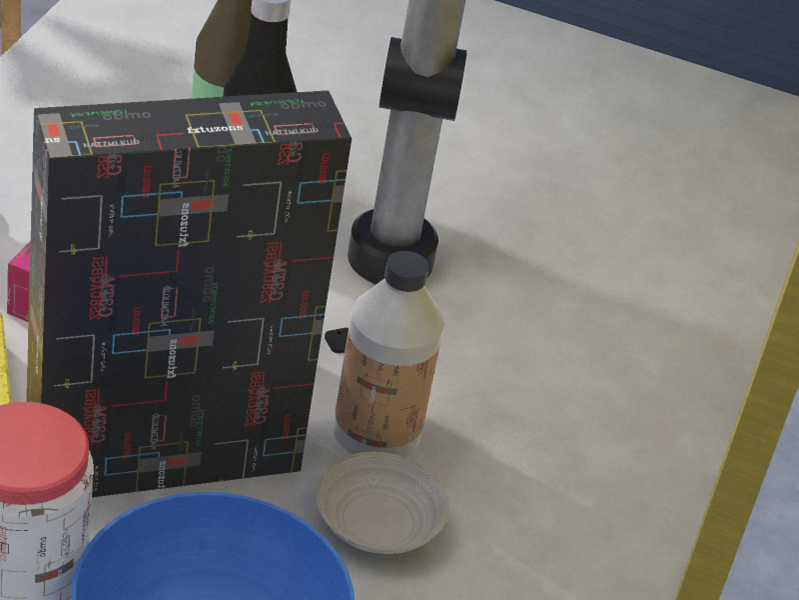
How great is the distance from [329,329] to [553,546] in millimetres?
273

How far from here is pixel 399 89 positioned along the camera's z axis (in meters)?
1.490

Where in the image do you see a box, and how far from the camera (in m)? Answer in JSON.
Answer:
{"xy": [184, 280], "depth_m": 1.271}

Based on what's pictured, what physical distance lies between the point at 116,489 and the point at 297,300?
201 millimetres

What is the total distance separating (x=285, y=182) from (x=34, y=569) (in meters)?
0.292

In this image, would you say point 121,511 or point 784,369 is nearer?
point 784,369

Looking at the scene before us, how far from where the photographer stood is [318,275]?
1.305 m

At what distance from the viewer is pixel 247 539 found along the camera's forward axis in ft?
4.316

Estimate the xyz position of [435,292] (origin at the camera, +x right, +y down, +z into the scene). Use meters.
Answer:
(0.030, -0.006, 1.611)

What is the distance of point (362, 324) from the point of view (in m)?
1.384

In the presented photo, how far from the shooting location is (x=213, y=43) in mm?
1576

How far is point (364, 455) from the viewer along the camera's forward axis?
1416 millimetres

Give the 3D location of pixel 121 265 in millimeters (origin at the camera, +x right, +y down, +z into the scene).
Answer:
(-179, -22, 1247)

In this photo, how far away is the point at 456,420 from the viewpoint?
1.496 metres

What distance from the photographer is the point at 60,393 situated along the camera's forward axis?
4.277 feet

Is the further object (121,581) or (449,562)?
(449,562)

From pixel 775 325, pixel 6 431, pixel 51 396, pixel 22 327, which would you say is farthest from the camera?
pixel 22 327

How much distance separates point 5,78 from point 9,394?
0.451 m
